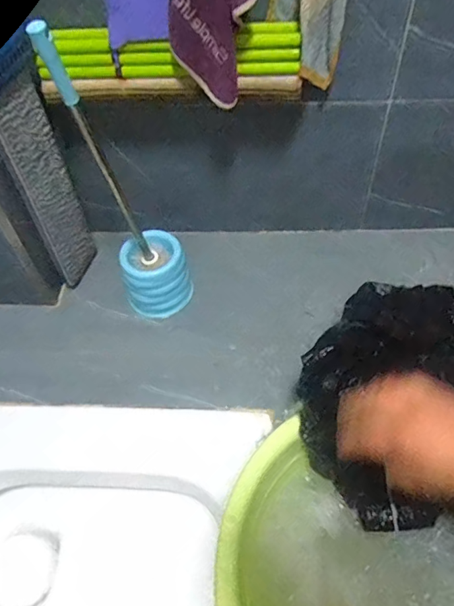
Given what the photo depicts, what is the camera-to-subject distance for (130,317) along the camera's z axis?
35.09 inches

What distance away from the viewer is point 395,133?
2.635 ft

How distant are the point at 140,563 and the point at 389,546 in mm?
474

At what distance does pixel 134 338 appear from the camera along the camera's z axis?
2.815ft

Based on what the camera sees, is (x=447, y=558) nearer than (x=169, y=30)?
Yes

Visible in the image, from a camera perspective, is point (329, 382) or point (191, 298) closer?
point (329, 382)

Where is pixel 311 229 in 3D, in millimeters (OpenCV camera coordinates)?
(178, -154, 994)

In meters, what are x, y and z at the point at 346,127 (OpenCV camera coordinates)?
(0.201, -0.297, 0.800)

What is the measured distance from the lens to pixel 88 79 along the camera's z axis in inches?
26.68

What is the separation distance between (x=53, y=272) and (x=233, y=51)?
0.48m

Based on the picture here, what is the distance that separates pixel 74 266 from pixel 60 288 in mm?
50

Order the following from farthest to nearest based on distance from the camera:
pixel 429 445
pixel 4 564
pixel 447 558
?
pixel 4 564
pixel 447 558
pixel 429 445

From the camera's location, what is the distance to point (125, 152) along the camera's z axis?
0.87 meters

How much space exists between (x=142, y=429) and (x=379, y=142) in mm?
652

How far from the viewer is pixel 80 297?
0.92 meters

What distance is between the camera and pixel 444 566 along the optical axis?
536mm

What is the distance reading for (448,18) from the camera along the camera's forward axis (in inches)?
25.82

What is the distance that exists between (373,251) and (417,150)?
0.20 m

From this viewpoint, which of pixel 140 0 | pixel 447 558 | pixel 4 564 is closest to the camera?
pixel 447 558

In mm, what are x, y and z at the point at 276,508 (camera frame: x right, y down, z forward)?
(61, 252, 582)

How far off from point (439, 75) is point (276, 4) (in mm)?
270

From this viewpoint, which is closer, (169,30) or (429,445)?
(429,445)

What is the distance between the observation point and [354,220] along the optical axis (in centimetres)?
96.0
